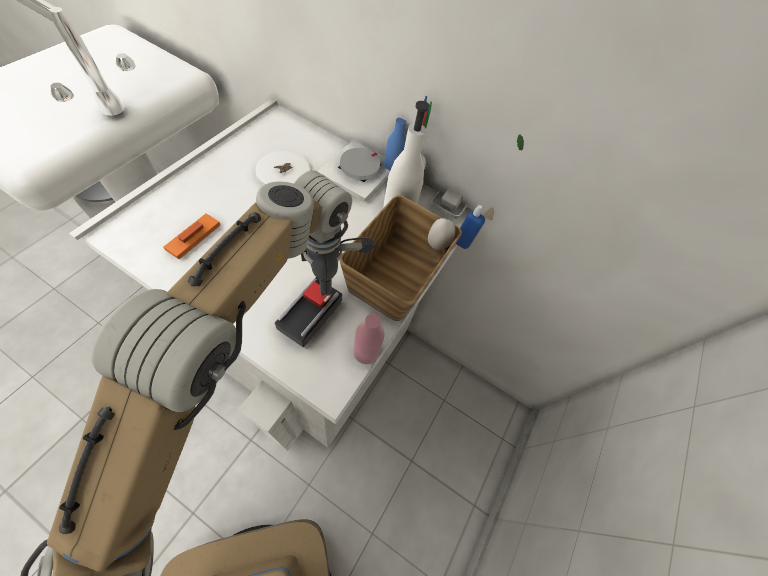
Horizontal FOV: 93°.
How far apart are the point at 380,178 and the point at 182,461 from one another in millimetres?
1323

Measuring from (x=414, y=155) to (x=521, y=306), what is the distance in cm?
66.7

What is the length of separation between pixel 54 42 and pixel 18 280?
1.117 metres

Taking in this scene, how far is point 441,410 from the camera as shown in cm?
164.0

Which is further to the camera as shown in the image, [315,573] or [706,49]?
[315,573]

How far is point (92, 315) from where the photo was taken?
5.459 ft

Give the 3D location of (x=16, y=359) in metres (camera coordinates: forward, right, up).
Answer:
(1.534, -1.554, -0.302)

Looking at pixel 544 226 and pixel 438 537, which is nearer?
pixel 544 226

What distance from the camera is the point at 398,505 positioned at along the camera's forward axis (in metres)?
1.437

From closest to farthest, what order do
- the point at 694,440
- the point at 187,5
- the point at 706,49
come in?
1. the point at 706,49
2. the point at 694,440
3. the point at 187,5

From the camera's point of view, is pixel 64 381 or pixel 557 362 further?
pixel 64 381

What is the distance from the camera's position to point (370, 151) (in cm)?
104.2

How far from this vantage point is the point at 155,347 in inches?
11.78

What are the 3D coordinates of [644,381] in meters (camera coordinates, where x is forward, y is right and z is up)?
(1.042, 0.749, -0.269)

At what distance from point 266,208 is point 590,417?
1248 millimetres

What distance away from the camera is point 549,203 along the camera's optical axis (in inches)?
34.59

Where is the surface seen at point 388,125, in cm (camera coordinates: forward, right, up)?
(97.5, 1.2, 43.7)

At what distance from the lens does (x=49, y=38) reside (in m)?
1.676

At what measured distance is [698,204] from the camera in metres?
0.704

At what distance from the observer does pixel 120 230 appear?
0.857 m

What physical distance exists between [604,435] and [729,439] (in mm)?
406

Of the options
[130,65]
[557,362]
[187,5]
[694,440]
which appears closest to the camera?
[694,440]

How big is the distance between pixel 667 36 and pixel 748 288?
55.1cm
